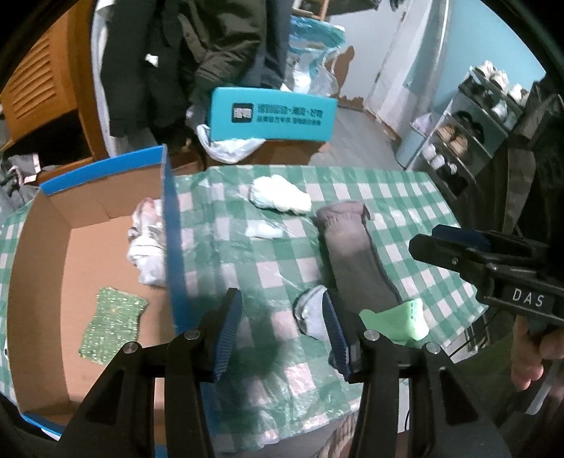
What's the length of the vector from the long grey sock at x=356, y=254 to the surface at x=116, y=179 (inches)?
13.6 inches
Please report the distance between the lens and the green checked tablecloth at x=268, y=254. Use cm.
29.5 centimeters
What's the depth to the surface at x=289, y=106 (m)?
0.483 meters
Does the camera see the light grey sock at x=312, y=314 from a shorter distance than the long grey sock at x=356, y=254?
Yes
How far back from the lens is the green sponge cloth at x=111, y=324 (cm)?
18.4 centimeters
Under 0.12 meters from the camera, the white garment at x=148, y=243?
No
